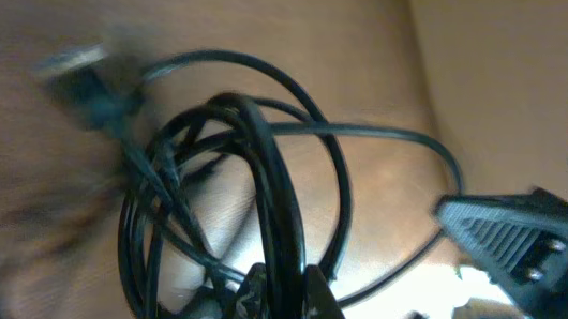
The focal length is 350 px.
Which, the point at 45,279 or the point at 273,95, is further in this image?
the point at 273,95

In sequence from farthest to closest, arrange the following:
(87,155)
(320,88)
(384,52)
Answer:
(384,52) → (320,88) → (87,155)

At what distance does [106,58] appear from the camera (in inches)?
8.79

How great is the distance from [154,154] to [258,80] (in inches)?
5.63

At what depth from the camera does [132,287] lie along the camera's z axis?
0.674 feet

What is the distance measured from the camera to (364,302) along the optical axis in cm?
43.3

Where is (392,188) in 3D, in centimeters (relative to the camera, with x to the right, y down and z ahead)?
(17.3, 4.7, 54.8)

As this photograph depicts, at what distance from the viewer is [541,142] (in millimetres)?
693

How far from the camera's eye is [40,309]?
17.8 cm

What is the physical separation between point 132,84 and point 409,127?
54.0cm

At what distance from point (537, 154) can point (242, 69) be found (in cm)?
68.4

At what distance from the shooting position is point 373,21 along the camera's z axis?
0.588 metres

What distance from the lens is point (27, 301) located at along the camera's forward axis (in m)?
0.174

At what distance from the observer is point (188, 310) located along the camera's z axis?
0.234m

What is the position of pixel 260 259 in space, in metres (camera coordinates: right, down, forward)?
(-0.020, 0.087, 0.301)

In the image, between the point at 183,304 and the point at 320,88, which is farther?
the point at 320,88

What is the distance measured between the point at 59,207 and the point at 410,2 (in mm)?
811

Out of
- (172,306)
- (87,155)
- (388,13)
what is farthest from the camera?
(388,13)

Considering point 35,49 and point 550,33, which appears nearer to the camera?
point 35,49

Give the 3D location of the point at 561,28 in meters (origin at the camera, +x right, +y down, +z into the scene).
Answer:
(0.520, -0.246, 0.634)

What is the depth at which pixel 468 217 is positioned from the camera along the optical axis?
19.8cm

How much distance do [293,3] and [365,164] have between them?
0.759 ft

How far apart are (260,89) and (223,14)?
0.242 feet
